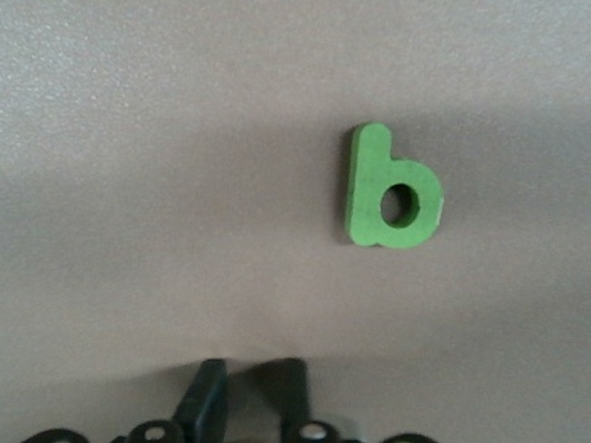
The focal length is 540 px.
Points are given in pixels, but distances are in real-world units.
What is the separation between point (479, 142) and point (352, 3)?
5.1 cm

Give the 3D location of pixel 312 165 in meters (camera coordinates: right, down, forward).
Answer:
(0.004, -0.015, 0.147)

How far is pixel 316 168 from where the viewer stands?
14.7cm

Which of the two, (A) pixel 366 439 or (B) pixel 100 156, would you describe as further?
(A) pixel 366 439

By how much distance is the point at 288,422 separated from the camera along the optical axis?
12.7cm

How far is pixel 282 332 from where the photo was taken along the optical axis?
156mm

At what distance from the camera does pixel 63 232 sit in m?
0.148

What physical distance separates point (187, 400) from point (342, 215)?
0.064m

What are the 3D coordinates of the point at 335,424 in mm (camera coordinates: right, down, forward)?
(12, 61, 163)

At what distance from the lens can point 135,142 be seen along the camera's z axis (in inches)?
5.66

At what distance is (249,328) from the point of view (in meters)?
0.156

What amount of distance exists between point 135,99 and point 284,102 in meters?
0.040

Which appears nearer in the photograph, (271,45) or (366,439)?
(271,45)

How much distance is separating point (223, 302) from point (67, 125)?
0.211 ft

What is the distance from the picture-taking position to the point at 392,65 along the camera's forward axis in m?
0.143

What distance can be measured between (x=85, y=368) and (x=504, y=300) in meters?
0.123

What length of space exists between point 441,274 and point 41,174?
0.115 m

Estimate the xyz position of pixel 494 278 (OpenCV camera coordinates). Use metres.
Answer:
(0.057, 0.016, 0.156)

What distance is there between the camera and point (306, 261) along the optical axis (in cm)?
15.3

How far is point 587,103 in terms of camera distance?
0.147 meters
